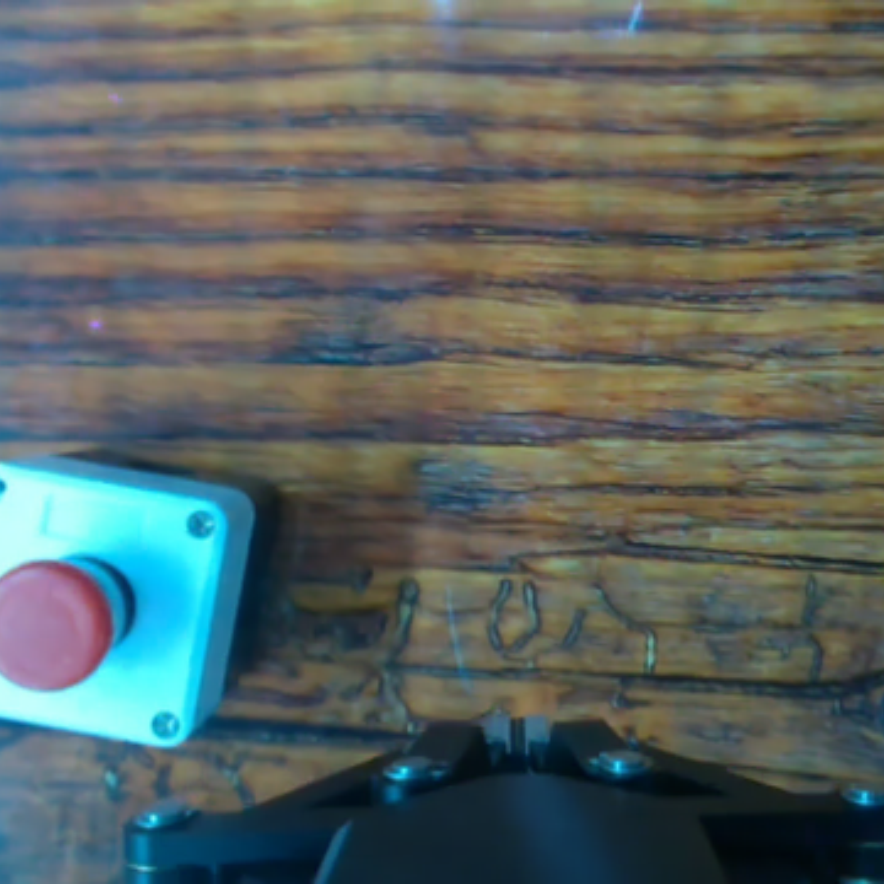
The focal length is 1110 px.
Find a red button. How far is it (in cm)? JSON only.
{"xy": [47, 622], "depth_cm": 28.2}
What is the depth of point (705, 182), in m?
0.372
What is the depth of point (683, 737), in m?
0.380
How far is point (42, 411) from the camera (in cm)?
37.6
